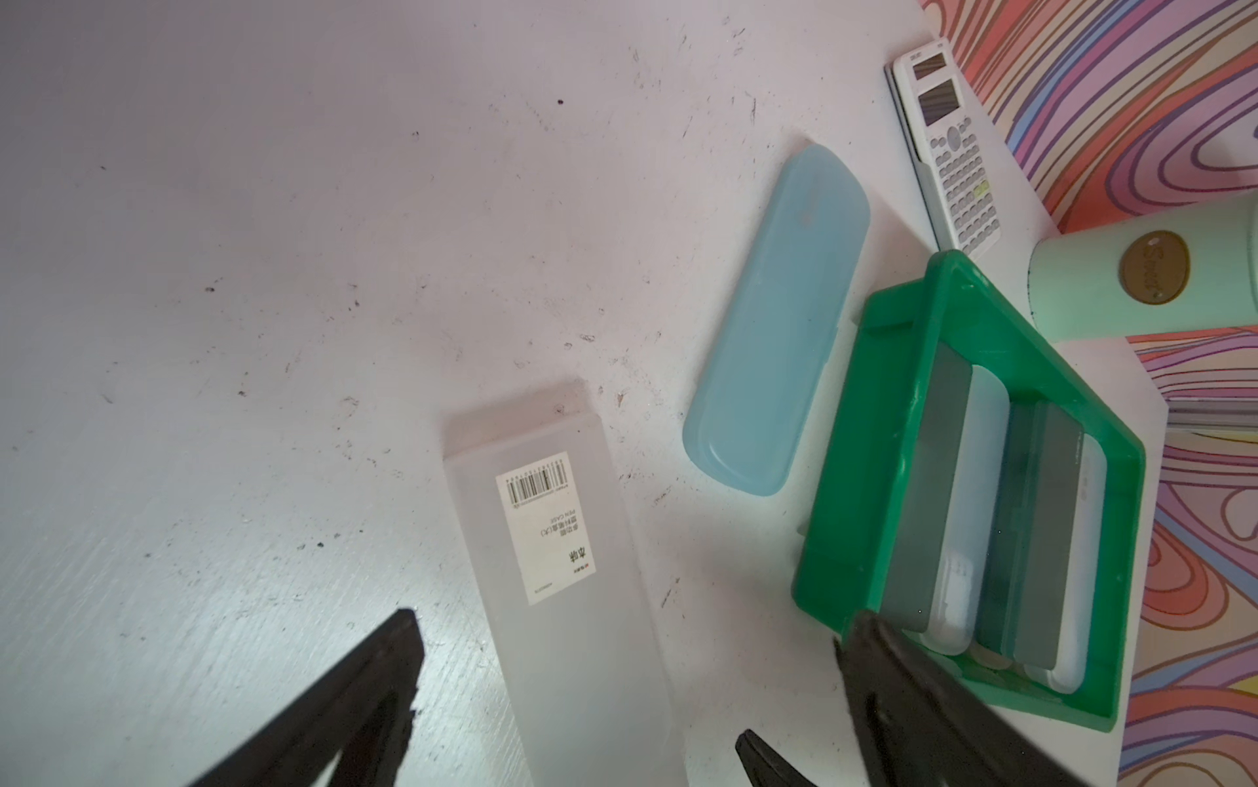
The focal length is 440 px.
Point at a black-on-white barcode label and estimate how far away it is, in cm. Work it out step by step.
Position in the image: (539, 496)
Opposite edges: (531, 464), (564, 588)
Span in the image = √((564 - 531)² + (588 - 464)²) = 128 px
True span ≈ 6.2 cm
Distance = focal length × true span / span in the image = 440 × 6.2 / 128 = 21.3 cm
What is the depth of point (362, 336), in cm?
18.4
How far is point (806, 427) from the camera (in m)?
0.30
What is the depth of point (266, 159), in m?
0.17
